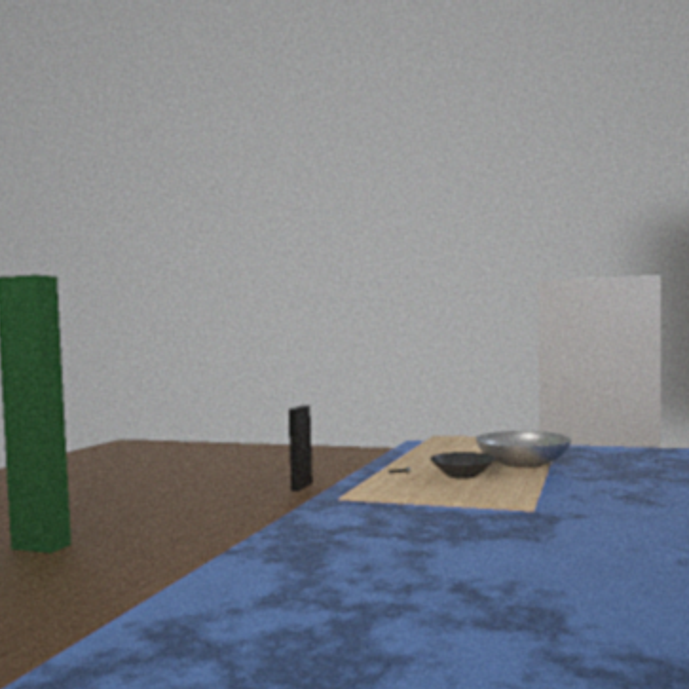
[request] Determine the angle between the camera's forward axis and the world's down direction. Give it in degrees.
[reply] 89 deg
